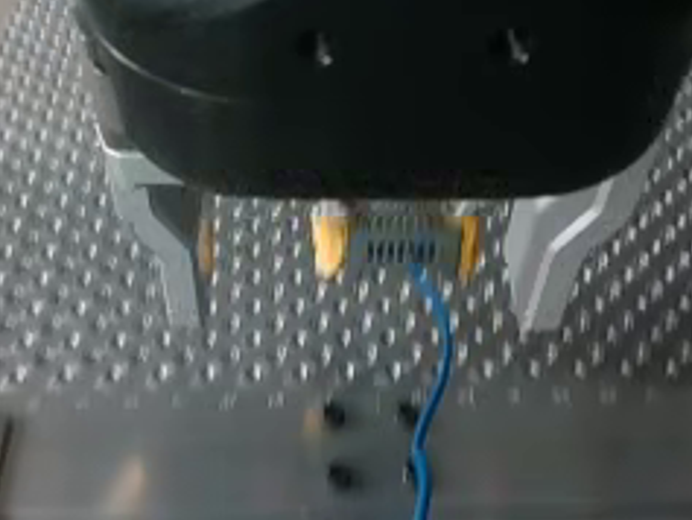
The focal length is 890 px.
Input: Quick one: depth of the surface at (56, 369)? Reply in plain English.
Output: The camera sees the surface at (56, 369) at a depth of 37.2 centimetres.
Input: What is the distance between the surface at (36, 7) and the surface at (56, 369), measured point to point? Reply in plain English.
Output: The 3D distance between the surface at (36, 7) and the surface at (56, 369) comes to 33.7 centimetres.
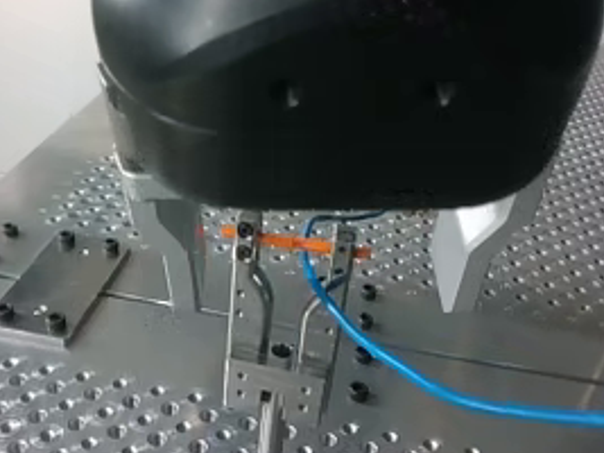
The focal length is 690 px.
Input: Quick one: depth of the clip at pixel (263, 306)? Reply in plain English.
Output: The camera sees the clip at pixel (263, 306) at a depth of 19.3 centimetres.
Input: What is the distance between the clip at pixel (263, 306) and the surface at (37, 327), measured point to point? Reply in plain English.
Output: The 3D distance between the clip at pixel (263, 306) and the surface at (37, 327) comes to 22.7 centimetres.
